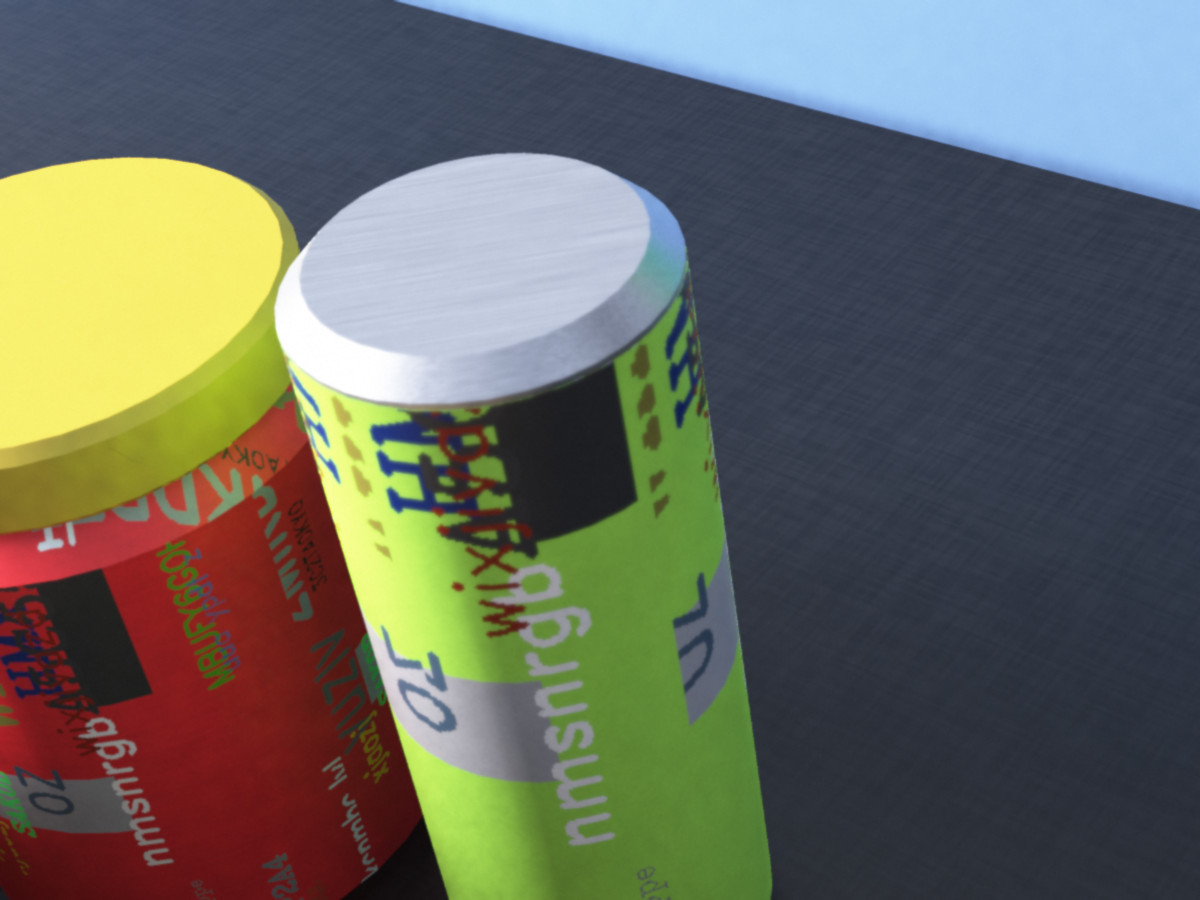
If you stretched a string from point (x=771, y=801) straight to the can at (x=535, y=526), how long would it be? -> I get 4.8 inches.
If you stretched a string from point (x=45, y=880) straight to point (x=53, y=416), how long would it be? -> I get 3.7 inches.
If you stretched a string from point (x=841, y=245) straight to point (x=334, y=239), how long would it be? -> I get 9.4 inches.
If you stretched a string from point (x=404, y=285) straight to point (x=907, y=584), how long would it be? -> I get 6.6 inches.
